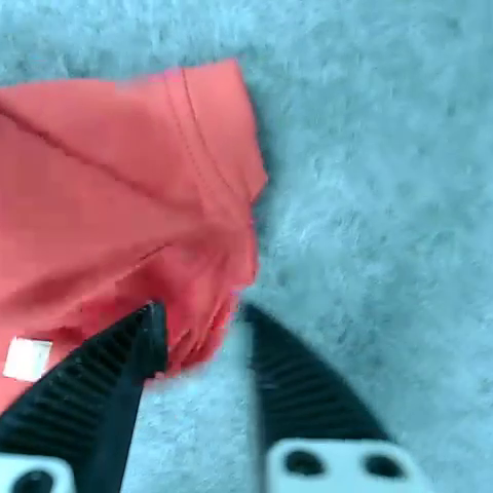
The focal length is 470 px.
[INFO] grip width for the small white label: 1.6 cm.
